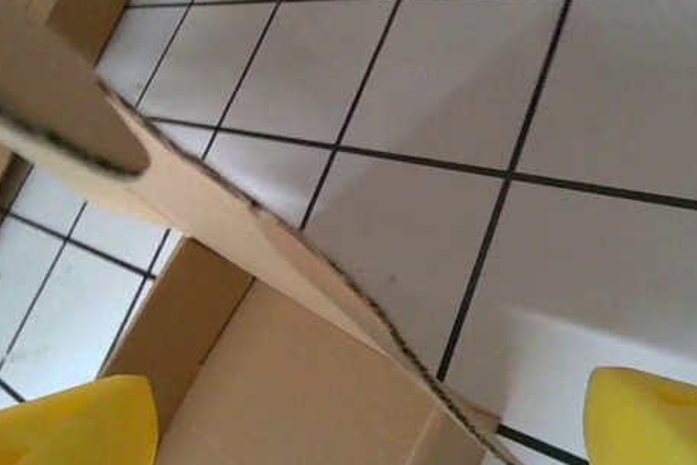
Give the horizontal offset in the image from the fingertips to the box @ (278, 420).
Left: 0.036 metres.
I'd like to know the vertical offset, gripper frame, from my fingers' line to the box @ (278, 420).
Down: 0.145 metres.
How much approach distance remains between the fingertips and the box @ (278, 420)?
Approx. 0.126 metres.
